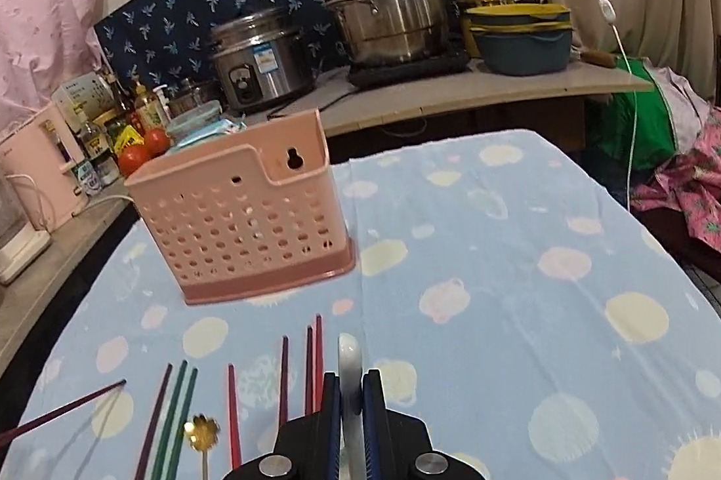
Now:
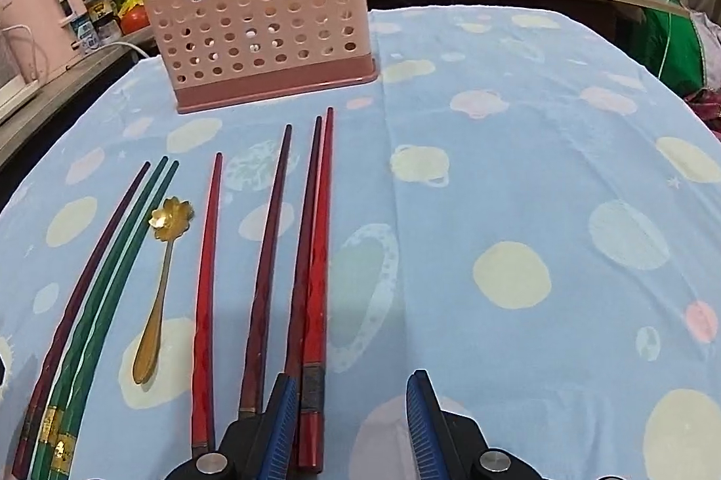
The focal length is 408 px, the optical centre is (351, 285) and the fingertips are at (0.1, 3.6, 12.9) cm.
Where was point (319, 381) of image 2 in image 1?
out of view
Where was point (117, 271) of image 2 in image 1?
[165, 474]
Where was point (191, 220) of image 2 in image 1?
[217, 433]
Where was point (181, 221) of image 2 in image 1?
[210, 435]
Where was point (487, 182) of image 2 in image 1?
[447, 397]
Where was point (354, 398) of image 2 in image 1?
out of view
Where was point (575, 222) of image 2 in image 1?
[518, 426]
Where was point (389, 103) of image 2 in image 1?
[367, 306]
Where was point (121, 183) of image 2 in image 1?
[150, 383]
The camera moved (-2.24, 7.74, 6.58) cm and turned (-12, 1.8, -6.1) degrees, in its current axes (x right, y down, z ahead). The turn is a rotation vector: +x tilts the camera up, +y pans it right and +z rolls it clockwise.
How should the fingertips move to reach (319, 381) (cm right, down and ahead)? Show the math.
Same point in image 1: out of view, so can't triangulate
Depth by eye ~ 14.5 cm
Right of the camera = (x - centre x) * depth / focal length = (319 - 351) * 14.5 / 408 = -1.1 cm
Down from the camera = (y - centre y) * depth / focal length = (381 - 285) * 14.5 / 408 = 3.4 cm
From the fingertips = (right, down, depth) - fingertips = (-1.1, 3.4, 14.5) - (0.1, 3.6, 12.9) = (-1.2, -0.2, 1.6) cm
If I closed now, would that point be between the fingertips? no
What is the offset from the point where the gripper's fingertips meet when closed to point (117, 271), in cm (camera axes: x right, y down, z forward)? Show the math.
Same point in image 1: (165, 474)
Lens distortion: too large to triangulate
Depth by eye ~ 20.8 cm
Right of the camera ~ -13.5 cm
Down from the camera ~ -0.8 cm
From the fingertips = (right, down, depth) - fingertips = (-13.5, -0.8, 20.8) - (0.1, 3.6, 12.9) = (-13.6, -4.4, 7.9) cm
If I closed now, would that point be between the fingertips? no
